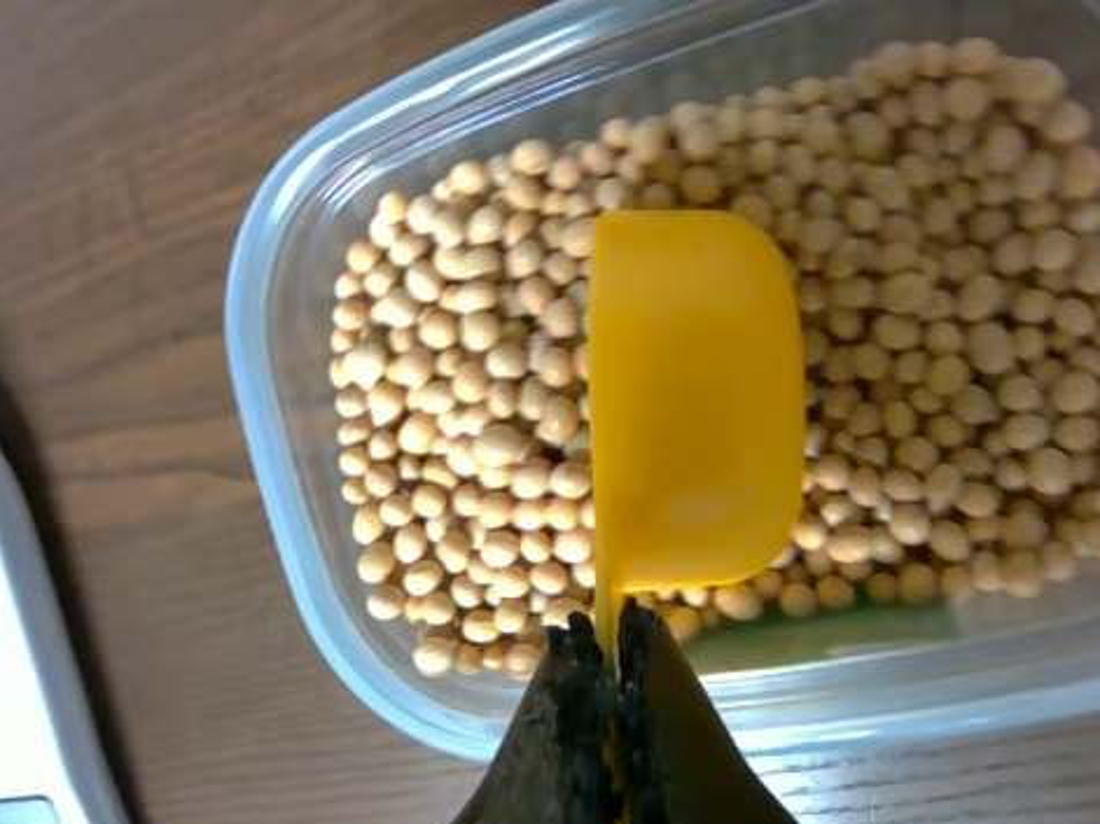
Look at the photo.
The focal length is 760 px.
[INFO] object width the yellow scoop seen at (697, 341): 30 mm.
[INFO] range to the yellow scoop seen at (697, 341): 104 mm.
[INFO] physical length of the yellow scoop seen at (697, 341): 55 mm.
